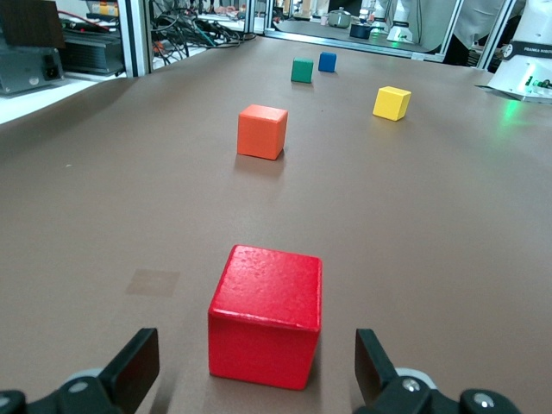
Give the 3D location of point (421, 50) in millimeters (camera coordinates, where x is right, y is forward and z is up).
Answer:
(1001, 2329, 1125)

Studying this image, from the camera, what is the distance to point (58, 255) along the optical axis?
0.23 meters

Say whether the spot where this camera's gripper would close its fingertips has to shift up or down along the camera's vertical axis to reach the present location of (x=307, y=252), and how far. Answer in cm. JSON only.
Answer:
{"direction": "up", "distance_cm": 3.0}

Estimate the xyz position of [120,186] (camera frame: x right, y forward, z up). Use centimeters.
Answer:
(-14.7, 30.9, 2.2)

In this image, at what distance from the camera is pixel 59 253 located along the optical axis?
227mm

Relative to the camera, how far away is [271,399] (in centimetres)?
16.1

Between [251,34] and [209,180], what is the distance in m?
1.52

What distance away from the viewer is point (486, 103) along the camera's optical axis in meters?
0.89

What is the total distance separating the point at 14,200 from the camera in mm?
272

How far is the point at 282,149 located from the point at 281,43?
4.209ft

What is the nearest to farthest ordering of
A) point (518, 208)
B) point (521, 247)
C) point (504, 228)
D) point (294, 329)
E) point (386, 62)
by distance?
point (294, 329), point (521, 247), point (504, 228), point (518, 208), point (386, 62)

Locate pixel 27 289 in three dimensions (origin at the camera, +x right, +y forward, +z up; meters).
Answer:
(-0.151, 0.198, -0.047)

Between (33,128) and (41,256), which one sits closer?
(41,256)

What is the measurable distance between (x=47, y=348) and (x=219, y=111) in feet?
1.43

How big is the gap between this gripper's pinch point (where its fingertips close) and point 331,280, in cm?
8.9

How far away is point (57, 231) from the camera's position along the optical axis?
0.24 m

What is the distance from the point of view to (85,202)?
0.28 m

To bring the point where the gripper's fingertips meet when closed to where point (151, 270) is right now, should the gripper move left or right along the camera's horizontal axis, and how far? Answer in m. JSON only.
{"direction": "left", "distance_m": 0.076}

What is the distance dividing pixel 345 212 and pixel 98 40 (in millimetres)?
665

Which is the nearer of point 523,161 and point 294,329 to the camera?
point 294,329

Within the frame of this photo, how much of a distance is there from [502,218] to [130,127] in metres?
0.45

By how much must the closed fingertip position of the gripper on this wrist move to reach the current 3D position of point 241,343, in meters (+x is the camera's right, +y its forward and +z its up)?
(-0.007, -0.012, 0.002)

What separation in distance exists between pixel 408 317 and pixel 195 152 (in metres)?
0.29

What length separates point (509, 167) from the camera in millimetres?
487

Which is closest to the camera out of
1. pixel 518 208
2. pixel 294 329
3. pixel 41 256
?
pixel 294 329

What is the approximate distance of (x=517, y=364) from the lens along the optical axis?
0.642 feet

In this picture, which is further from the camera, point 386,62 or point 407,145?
point 386,62
